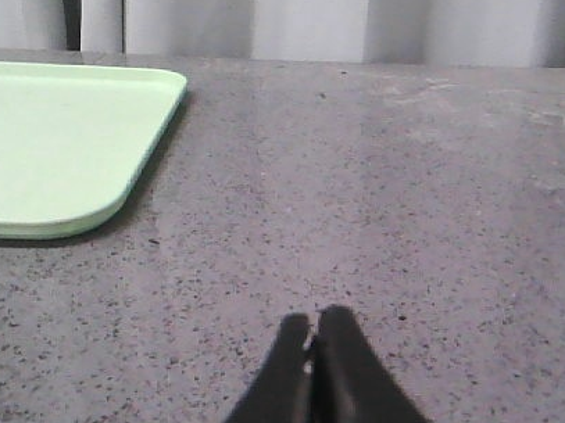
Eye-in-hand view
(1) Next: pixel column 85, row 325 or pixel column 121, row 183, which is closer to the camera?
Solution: pixel column 85, row 325
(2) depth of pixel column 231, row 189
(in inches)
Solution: 15.1
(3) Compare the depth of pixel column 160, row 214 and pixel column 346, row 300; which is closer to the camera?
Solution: pixel column 346, row 300
